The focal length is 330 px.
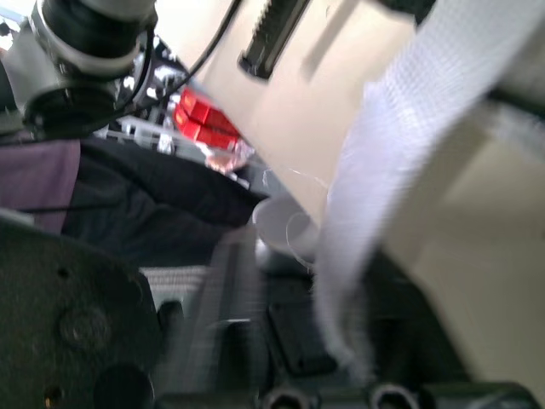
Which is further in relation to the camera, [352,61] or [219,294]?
[352,61]

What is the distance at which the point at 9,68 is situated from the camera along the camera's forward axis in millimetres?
203

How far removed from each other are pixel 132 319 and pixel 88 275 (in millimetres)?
34

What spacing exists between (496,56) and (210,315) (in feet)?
0.295

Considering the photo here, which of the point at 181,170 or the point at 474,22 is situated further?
the point at 181,170

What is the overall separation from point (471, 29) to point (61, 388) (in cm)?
19.7

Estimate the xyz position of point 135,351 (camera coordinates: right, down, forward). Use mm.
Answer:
(-73, 76, 172)

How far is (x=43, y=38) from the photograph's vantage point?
0.632 feet

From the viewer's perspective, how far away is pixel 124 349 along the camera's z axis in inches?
6.63

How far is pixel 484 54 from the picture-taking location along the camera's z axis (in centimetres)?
8.2

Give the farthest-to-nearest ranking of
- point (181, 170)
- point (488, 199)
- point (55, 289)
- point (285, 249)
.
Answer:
1. point (181, 170)
2. point (285, 249)
3. point (55, 289)
4. point (488, 199)

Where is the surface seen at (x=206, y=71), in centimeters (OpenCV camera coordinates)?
(-5.3, -10.4, 25.4)

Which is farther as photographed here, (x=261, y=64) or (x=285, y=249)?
(x=285, y=249)

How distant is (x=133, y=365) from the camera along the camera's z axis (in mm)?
167

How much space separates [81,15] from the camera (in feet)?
0.584

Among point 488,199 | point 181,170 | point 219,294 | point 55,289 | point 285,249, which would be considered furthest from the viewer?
point 181,170

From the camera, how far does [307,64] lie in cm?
16.6

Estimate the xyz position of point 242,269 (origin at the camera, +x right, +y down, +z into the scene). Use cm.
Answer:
(-0.7, 1.4, 7.5)

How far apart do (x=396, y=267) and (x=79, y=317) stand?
15.8 centimetres

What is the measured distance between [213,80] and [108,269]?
148mm

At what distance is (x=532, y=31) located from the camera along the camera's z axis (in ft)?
0.252

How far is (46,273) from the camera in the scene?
0.552ft

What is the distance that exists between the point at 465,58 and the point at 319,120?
0.075m
